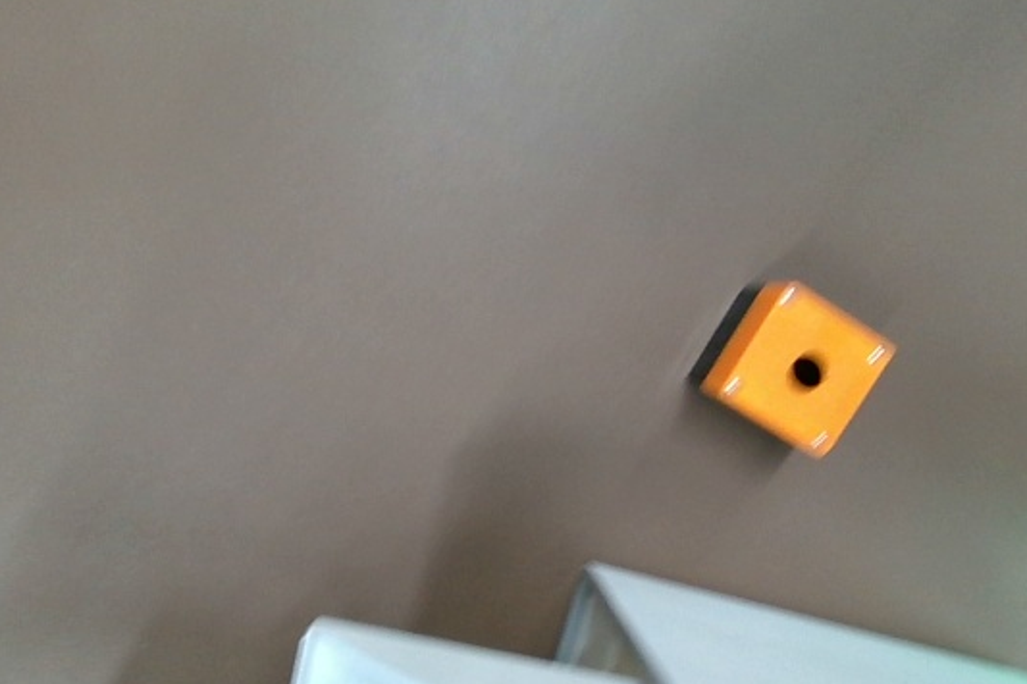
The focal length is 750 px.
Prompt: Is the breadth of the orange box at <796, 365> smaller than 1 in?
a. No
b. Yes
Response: a

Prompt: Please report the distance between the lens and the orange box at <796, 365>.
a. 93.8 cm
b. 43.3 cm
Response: b

